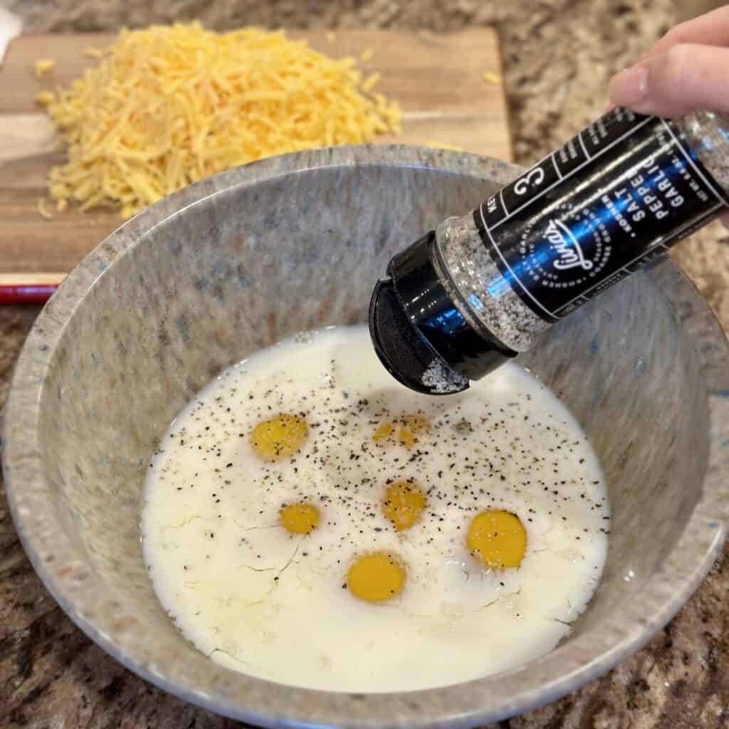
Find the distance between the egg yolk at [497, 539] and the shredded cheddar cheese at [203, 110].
Close to 278 millimetres.
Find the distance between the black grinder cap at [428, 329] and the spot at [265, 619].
Close to 124 millimetres.
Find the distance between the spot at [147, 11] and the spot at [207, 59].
Close to 152 millimetres.
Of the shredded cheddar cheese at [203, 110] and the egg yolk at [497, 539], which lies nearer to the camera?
The closer one is the egg yolk.
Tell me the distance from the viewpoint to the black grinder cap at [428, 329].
It's roughly 476 millimetres from the lens.
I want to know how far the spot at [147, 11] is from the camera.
Depth: 796 millimetres.
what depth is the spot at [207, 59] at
It's about 666 millimetres away.
